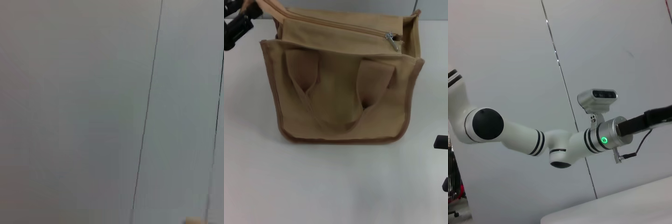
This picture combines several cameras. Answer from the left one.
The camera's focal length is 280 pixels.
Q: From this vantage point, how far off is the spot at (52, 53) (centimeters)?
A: around 39 cm
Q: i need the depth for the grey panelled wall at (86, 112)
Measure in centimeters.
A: around 46 cm
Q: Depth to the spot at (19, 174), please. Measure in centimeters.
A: around 35 cm
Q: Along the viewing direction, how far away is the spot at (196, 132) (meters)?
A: around 0.82 m
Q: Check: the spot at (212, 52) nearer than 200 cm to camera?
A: yes
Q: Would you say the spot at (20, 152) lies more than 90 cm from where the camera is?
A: no
